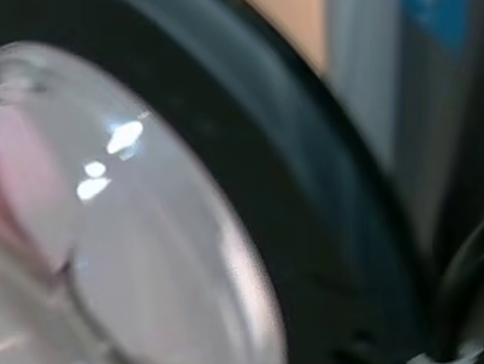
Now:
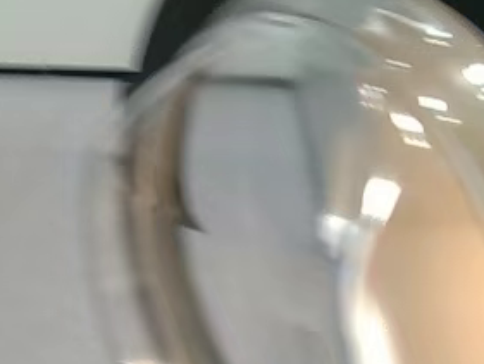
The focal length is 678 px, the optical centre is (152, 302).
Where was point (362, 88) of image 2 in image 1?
[73, 130]
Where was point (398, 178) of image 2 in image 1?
[108, 191]
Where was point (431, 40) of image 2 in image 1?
[100, 91]
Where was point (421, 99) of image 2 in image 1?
[107, 132]
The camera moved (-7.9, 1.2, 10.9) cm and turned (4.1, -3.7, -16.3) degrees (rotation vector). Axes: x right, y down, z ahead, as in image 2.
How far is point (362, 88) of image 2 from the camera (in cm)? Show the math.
Match in image 1: (73, 130)
Lens distortion: small
Corrected for the turn = (73, 130) rotated by (-4.1, 3.7, 16.3) degrees = (161, 172)
Disparity in x = 161 - 362 = -201 px
Pixels from centre = 161 - 152 = 9 px
Depth = (focal length × move right - pixels from centre × move ahead) / disparity = (678 × (-7.9) - 9 × 10.9) / (-201) = (-5356.2 - 98.1) / (-201) = -5454.3 / (-201) = 27.1 cm
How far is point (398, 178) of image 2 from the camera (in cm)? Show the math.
Match in image 1: (108, 191)
Lens distortion: small
Corrected for the turn = (108, 191) rotated by (-4.1, 3.7, 16.3) degrees = (177, 238)
Disparity in x = 177 - 398 = -221 px
Pixels from centre = 177 - 152 = 25 px
Depth = (focal length × move right - pixels from centre × move ahead) / disparity = (678 × (-7.9) - 25 × 10.9) / (-221) = (-5356.2 - 272.5) / (-221) = -5628.7 / (-221) = 25.5 cm
